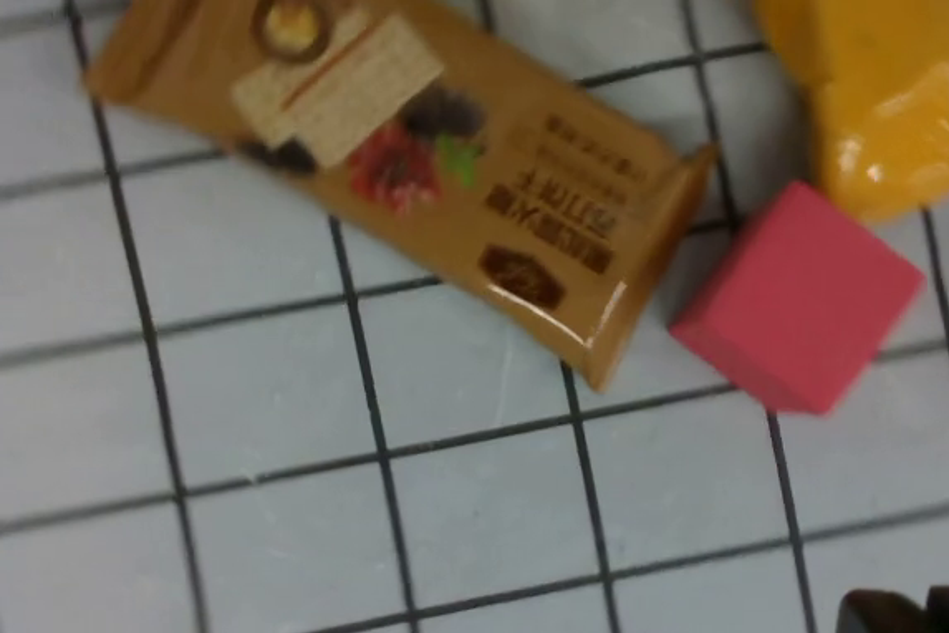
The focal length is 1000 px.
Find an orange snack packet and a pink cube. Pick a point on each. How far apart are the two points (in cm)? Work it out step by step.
Orange snack packet: pixel (933, 98), depth ≈ 23.6 cm
Pink cube: pixel (807, 294), depth ≈ 22.2 cm
Offset across the image ≈ 5.8 cm
Depth offset = 23.6 - 22.2 = 1.4 cm
Distance = √(offset across the image² + depth offset²) = √(5.8² + 1.4²) = 6.0 cm
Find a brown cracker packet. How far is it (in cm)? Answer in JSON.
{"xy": [421, 128], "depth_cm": 24.0}
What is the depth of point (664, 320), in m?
0.256
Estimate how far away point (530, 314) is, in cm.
23.9
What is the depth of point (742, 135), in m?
0.259
